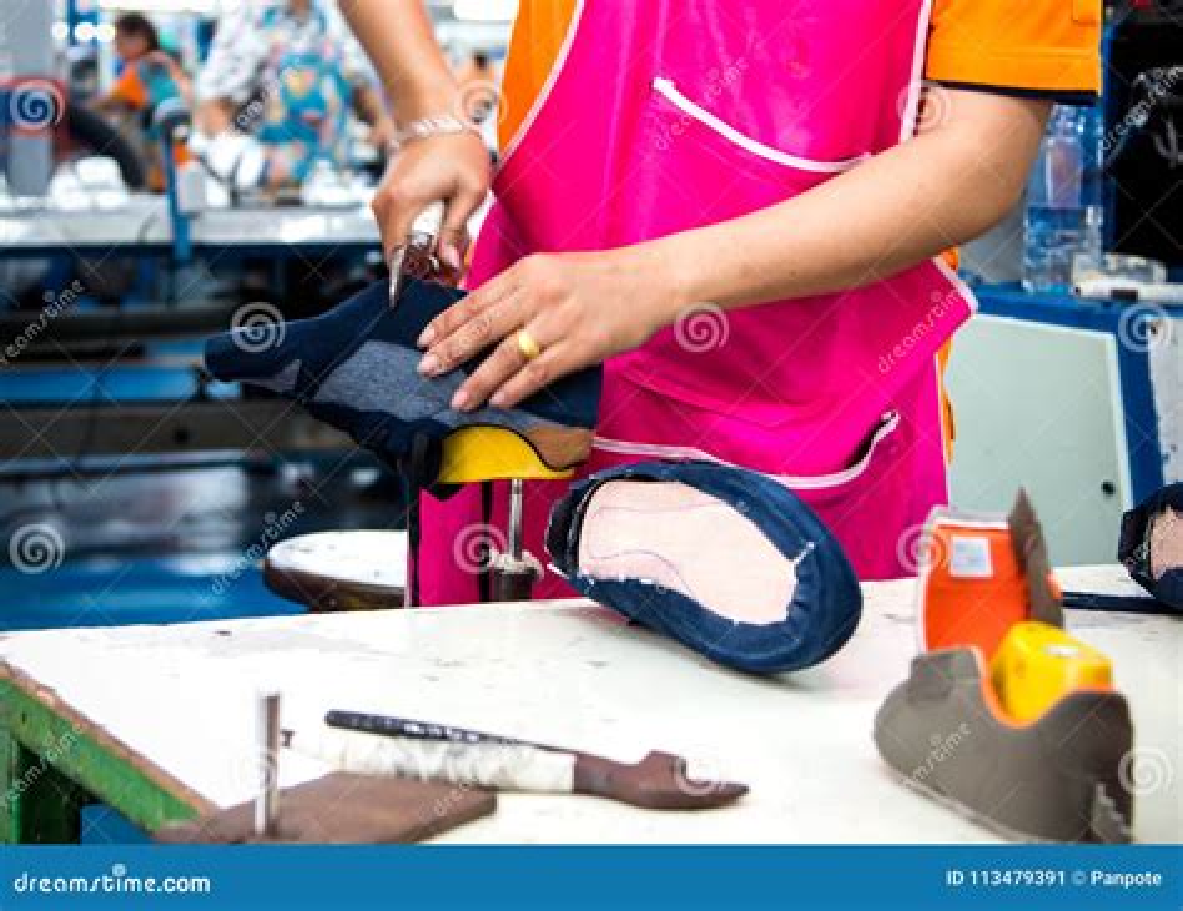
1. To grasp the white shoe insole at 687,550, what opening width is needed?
For the white shoe insole at 687,550, the width is 0.2 ft.
